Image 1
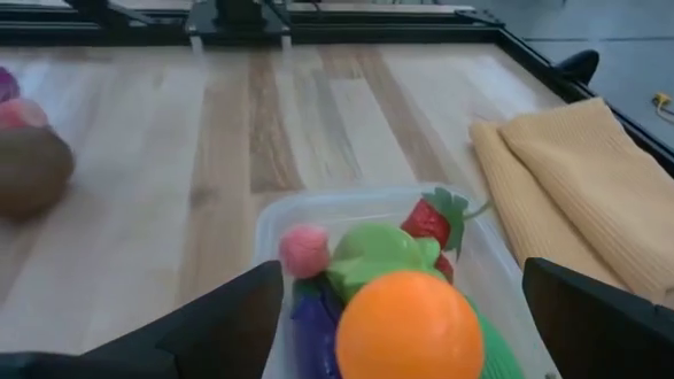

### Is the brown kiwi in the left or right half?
left

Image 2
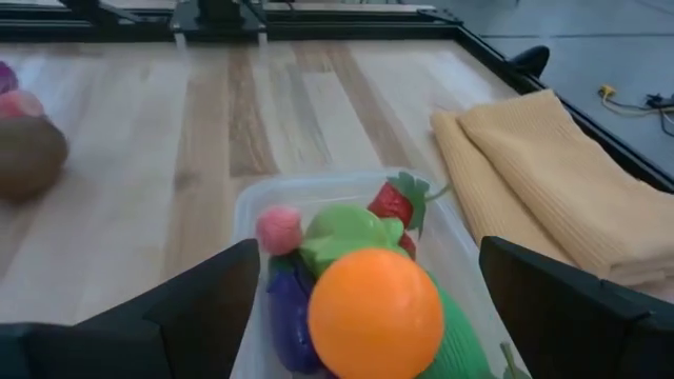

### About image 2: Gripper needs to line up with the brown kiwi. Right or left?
left

